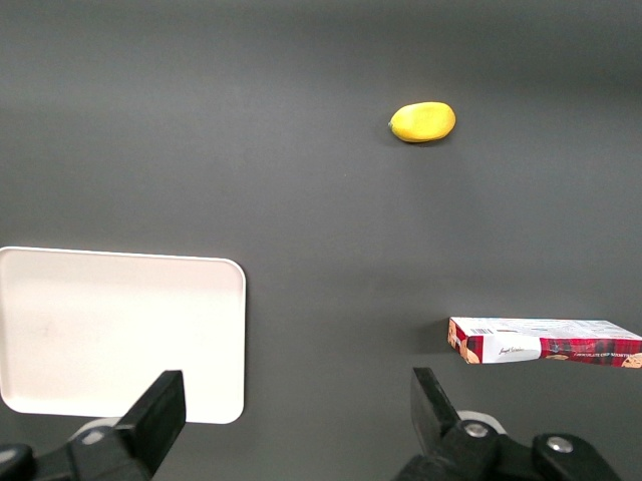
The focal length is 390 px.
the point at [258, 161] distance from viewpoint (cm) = 54.1
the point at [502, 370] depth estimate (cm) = 58.5
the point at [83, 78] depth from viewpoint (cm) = 52.4
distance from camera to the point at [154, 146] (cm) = 54.2
